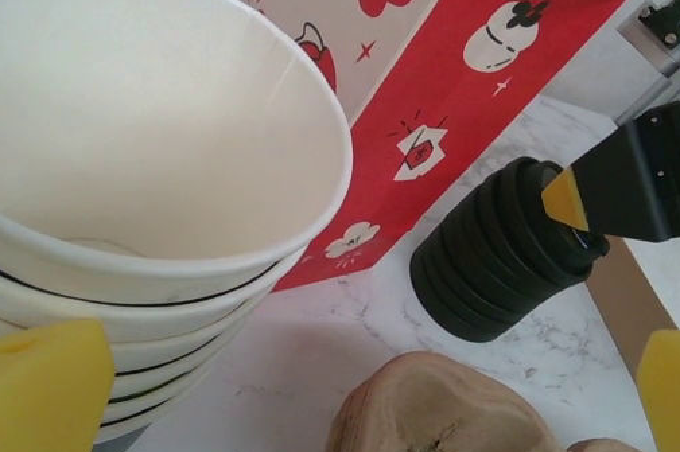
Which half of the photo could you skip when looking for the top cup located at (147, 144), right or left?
right
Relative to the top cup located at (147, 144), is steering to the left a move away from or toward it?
toward
